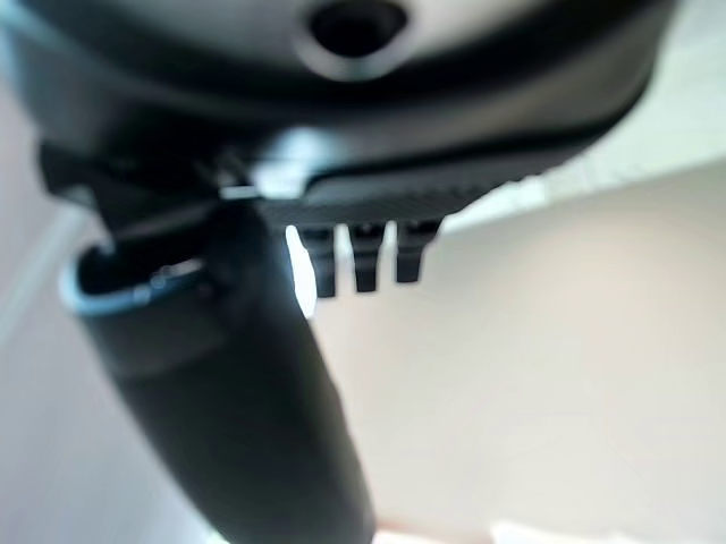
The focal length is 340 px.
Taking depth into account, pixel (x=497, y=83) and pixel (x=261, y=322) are 0.06 m apart.
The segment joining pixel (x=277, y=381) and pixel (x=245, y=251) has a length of 0.03 m.
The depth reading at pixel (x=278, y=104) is 0.05 m.
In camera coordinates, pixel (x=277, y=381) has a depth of 0.07 m.
